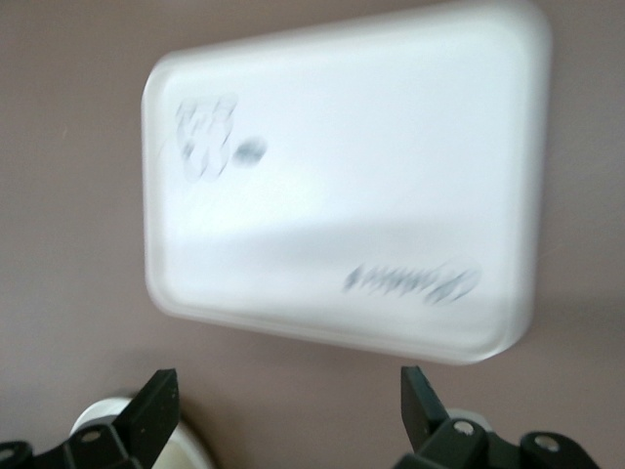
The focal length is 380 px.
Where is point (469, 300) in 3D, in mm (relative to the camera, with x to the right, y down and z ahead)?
(101, 42, 247)

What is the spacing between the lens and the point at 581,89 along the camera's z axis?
8.55 inches

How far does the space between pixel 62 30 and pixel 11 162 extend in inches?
6.30

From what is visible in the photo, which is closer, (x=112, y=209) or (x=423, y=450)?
(x=423, y=450)

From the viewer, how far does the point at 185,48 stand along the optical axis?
0.32 m

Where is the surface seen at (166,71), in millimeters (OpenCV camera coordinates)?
(-129, -142, 325)

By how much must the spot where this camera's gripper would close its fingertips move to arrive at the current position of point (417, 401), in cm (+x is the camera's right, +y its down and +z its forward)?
(4.5, -0.5, -4.0)

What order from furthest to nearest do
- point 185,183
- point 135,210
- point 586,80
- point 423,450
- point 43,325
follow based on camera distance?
point 43,325
point 135,210
point 185,183
point 586,80
point 423,450

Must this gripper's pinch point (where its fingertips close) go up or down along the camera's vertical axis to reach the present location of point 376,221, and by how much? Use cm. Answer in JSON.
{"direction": "up", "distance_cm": 7.0}

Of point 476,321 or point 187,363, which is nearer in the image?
point 476,321

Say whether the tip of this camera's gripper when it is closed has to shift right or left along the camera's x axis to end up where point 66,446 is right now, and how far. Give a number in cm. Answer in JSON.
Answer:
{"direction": "left", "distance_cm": 5.5}

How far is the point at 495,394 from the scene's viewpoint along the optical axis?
0.25 m

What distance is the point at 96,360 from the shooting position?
39.7 centimetres

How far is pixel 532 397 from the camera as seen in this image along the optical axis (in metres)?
0.24

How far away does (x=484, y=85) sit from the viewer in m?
0.23

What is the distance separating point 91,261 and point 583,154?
42.8 centimetres

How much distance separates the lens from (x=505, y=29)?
22.6 centimetres

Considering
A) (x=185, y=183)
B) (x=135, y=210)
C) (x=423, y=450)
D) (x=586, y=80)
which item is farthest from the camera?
(x=135, y=210)

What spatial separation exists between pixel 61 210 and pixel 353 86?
13.09 inches

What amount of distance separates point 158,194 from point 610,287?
13.56 inches

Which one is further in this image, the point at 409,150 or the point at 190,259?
the point at 190,259

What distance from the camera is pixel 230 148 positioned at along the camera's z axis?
307 mm

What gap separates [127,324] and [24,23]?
0.33 metres

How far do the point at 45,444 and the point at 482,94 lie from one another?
0.58m

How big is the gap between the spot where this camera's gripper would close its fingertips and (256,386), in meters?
0.18

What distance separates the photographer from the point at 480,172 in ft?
0.78

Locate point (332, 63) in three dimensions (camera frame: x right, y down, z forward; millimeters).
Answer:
(13, -124, 269)
